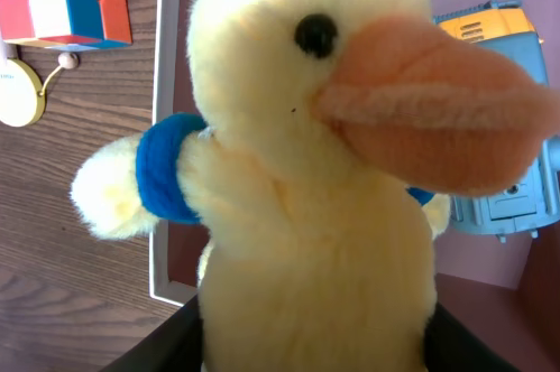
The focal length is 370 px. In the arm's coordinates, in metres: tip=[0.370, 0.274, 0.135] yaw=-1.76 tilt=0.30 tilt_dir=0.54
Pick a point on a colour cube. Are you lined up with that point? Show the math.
Colour cube: at (61, 6)
Spot straight below the gripper: (308, 302)
Error right in the picture ≈ -0.162 m
Error up in the picture ≈ 0.100 m
Picture right, in the arm's axes = (cos(yaw), sin(yaw)) = (cos(-1.76), sin(-1.76)) = (-0.188, -0.982)
Picture up, in the arm's axes = (-sin(yaw), cos(yaw)) = (0.982, -0.188)
Move = error right × picture right + error up × picture up = -0.162 × (-0.188, -0.982) + 0.100 × (0.982, -0.188) = (0.129, 0.140) m
Target = tip + move = (0.370, 0.274) + (0.129, 0.140) = (0.499, 0.414) m
Distance to move = √(0.129² + 0.140²) = 0.190 m
Lined up (within 0.02 m)? 0.190 ≥ 0.02, so no
